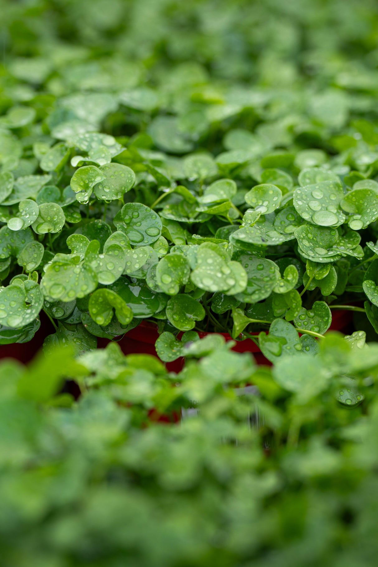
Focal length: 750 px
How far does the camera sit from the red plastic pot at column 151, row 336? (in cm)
approx. 32.8 cm
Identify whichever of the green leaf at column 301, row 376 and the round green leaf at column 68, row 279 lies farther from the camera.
the round green leaf
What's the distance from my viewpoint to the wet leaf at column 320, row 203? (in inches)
approx. 13.0 in
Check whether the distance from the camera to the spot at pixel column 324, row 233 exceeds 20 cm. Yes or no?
yes
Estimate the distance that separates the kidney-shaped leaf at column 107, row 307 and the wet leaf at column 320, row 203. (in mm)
approx. 104 mm
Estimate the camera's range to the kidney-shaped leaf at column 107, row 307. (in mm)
approx. 309 mm
